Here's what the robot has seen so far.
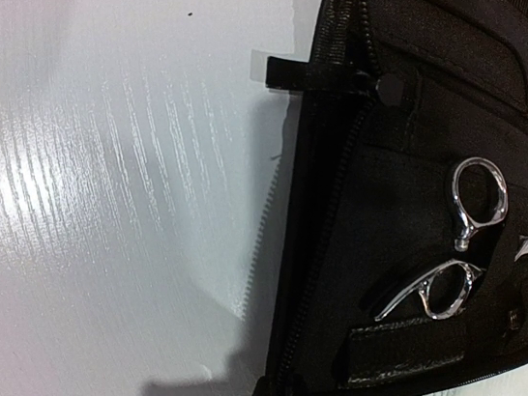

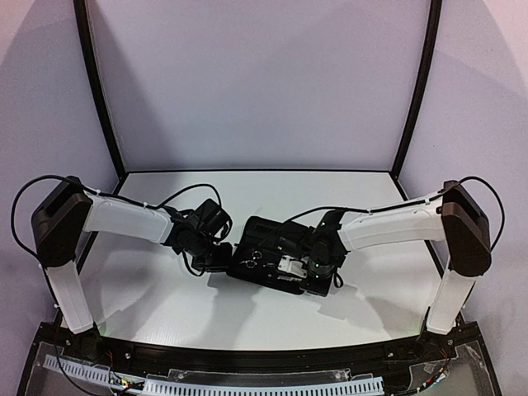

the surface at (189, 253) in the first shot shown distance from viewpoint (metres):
0.086
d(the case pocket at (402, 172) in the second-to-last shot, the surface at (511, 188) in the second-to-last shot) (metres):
0.066
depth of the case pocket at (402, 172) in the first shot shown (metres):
0.091
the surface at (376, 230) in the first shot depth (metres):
0.091
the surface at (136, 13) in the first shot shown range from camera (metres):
0.077
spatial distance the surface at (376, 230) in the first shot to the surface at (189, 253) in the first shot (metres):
0.052
